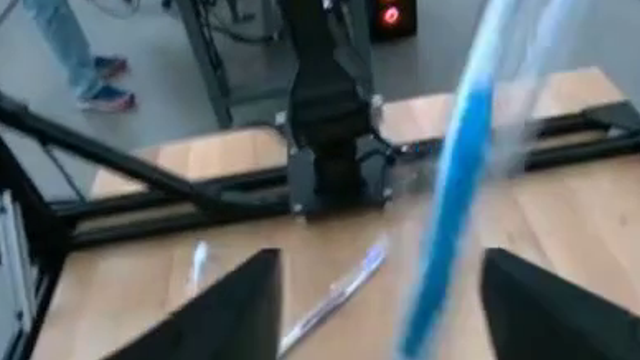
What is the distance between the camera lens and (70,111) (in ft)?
8.400

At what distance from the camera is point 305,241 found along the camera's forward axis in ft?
2.021

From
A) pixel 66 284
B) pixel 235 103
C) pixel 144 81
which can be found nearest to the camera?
pixel 66 284

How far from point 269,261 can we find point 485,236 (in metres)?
0.520

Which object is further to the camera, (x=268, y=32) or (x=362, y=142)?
(x=268, y=32)

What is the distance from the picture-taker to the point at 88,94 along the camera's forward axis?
246.2cm

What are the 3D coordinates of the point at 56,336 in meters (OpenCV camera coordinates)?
(-0.282, 0.167, 0.581)

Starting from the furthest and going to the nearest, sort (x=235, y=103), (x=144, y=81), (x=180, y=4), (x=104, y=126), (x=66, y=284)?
1. (x=144, y=81)
2. (x=104, y=126)
3. (x=235, y=103)
4. (x=180, y=4)
5. (x=66, y=284)

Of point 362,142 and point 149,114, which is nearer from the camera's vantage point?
point 362,142

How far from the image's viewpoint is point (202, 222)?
0.653m

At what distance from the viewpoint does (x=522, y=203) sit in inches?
23.73

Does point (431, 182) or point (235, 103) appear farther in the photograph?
point (235, 103)

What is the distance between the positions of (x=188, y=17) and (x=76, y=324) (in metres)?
1.377

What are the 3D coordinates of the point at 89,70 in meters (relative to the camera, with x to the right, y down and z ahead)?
(-1.026, -0.490, 2.419)

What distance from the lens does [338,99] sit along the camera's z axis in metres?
0.546

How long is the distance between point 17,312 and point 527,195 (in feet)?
1.917

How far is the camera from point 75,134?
0.572 meters

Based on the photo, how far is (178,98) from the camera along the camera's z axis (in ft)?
8.080

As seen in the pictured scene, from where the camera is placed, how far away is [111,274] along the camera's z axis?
2.075 feet

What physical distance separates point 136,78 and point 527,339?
109.93 inches

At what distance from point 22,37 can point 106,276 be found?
3.254 metres

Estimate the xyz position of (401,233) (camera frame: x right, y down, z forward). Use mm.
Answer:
(92, 60, 602)

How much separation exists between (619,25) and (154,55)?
2.274m
